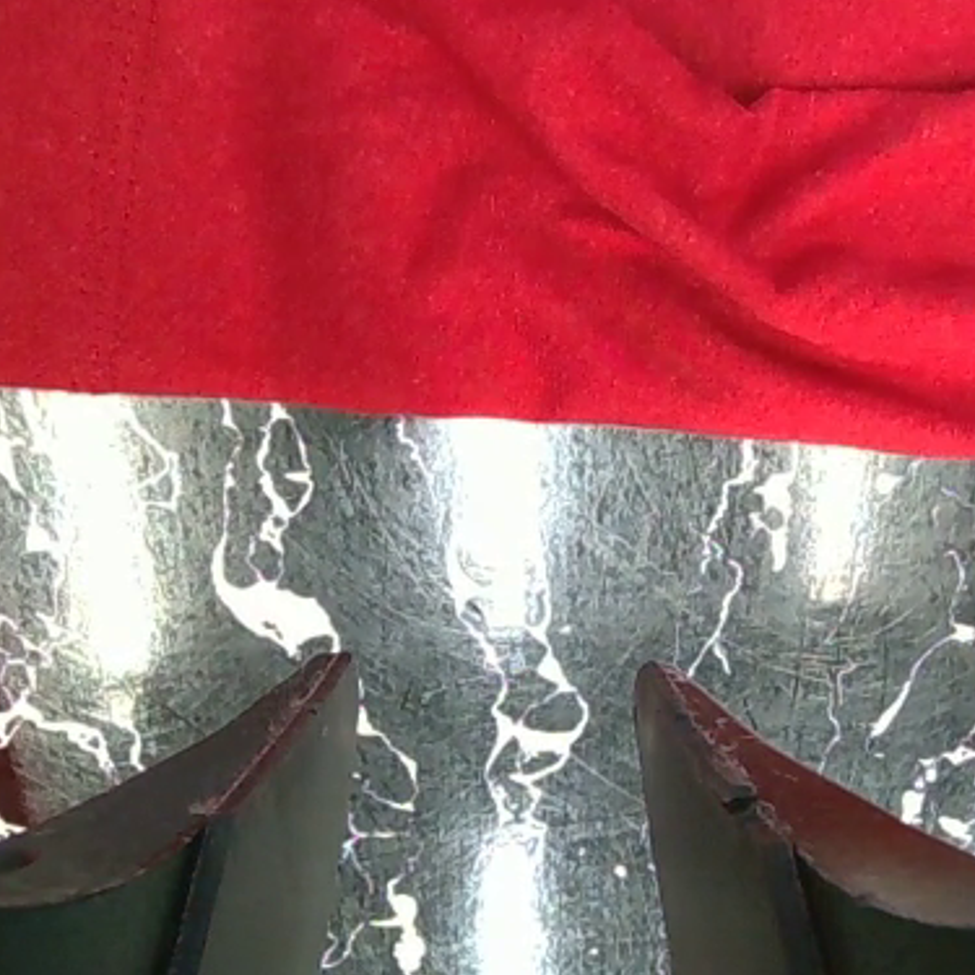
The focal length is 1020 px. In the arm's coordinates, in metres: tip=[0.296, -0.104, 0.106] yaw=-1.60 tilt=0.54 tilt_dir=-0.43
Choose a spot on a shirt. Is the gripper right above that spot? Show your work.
Shirt: at (713, 154)
Spot straight below the gripper: (406, 488)
Error right in the picture ≈ 0.066 m
Error up in the picture ≈ 0.073 m
Picture right, in the arm's axes = (cos(yaw), sin(yaw)) = (cos(-1.60), sin(-1.60)) = (-0.029, -1.000)
Picture up, in the arm's axes = (-sin(yaw), cos(yaw)) = (1.000, -0.029)
Move = error right · picture right + error up · picture up = 0.066 · (-0.029, -1.000) + 0.073 · (1.000, -0.029) = (0.071, -0.068) m
New position = tip + move = (0.296, -0.104) + (0.071, -0.068) = (0.367, -0.172) m
Distance to move = √(0.071² + (-0.068)²) = 0.098 m
Lined up (within 0.02 m)? 0.098 ≥ 0.02, so no
